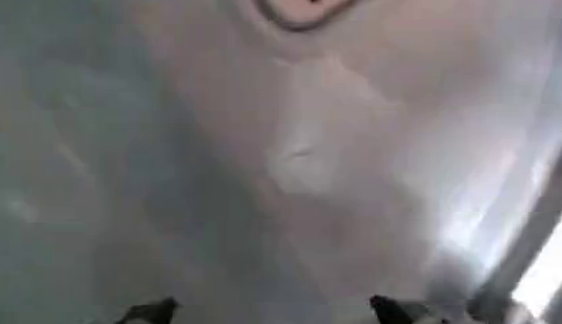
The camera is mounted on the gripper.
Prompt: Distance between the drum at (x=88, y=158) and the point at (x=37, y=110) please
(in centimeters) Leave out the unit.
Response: 3

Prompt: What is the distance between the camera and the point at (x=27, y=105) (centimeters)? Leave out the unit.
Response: 17

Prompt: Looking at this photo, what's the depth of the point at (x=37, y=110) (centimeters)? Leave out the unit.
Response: 17

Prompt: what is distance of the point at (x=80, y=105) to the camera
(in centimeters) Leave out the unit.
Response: 18

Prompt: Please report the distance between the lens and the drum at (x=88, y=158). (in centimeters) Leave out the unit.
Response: 18

